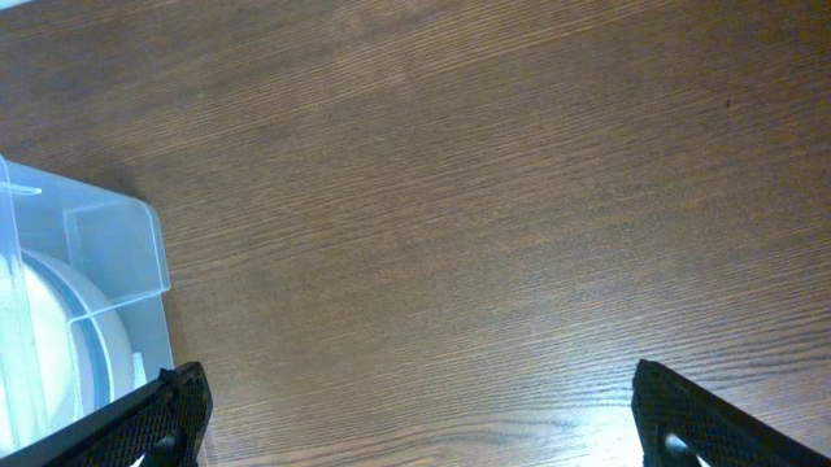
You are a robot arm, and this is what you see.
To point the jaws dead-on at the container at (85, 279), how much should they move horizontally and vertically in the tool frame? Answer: left 23.5 centimeters / down 8.4 centimeters
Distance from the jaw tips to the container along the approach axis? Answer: 18.4 centimeters
